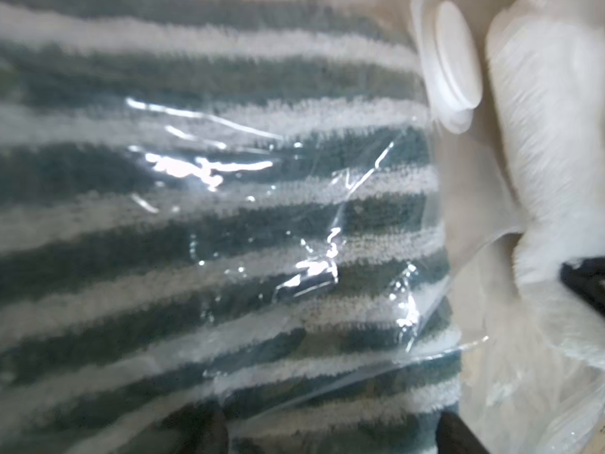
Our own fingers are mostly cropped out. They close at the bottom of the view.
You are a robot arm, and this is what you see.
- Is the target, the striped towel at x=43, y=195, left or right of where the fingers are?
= left
